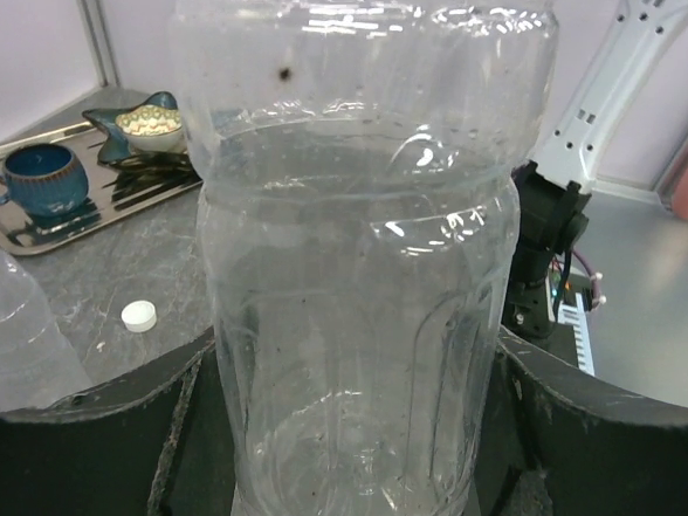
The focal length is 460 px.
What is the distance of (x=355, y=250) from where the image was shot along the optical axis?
0.317ft

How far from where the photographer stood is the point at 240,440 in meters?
0.11

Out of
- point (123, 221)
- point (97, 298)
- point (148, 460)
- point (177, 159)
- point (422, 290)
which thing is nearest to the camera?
point (148, 460)

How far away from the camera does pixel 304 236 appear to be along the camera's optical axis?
97 millimetres

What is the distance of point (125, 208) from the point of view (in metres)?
0.60

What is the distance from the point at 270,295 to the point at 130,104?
84.0cm

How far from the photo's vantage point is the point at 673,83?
0.64 m

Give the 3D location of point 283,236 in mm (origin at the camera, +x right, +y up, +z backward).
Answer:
(-13, 4, -98)

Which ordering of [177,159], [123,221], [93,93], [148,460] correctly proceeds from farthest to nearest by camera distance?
[93,93]
[177,159]
[123,221]
[148,460]

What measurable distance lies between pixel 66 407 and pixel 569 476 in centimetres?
7.9

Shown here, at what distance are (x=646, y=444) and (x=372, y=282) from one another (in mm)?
58

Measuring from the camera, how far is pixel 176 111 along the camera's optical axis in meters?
0.71

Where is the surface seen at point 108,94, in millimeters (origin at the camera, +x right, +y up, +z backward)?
(-420, 293, -828)

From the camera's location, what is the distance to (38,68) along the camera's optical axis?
751mm

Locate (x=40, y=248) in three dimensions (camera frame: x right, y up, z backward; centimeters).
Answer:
(-34.2, 1.1, -52.6)

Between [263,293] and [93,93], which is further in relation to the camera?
[93,93]

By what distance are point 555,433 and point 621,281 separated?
60.4 centimetres

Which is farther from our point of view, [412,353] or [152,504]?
[412,353]

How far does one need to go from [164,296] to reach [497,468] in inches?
18.04

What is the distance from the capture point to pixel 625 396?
77 millimetres

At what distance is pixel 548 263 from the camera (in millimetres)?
523

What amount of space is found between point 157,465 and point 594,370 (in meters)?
0.50

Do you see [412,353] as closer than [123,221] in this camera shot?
Yes
